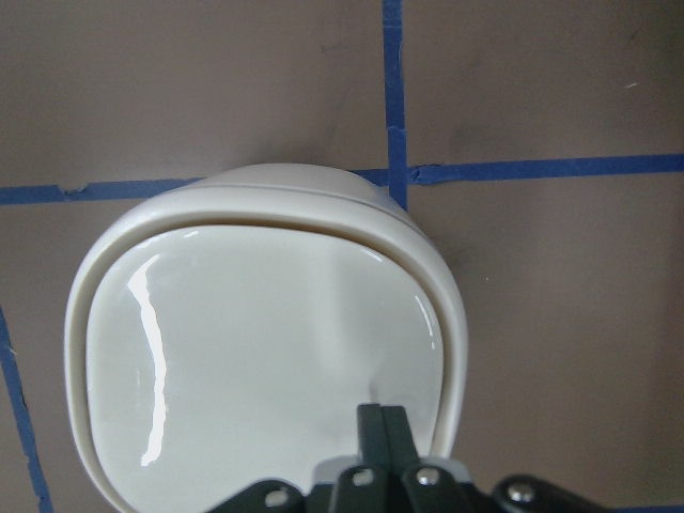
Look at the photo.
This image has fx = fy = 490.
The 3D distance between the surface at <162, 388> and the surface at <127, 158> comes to 162 millimeters.
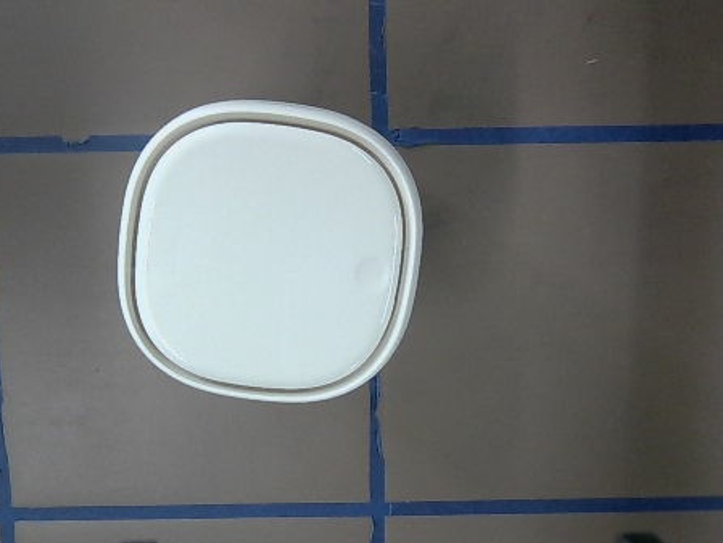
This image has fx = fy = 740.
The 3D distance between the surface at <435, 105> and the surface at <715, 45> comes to 167 millimeters.
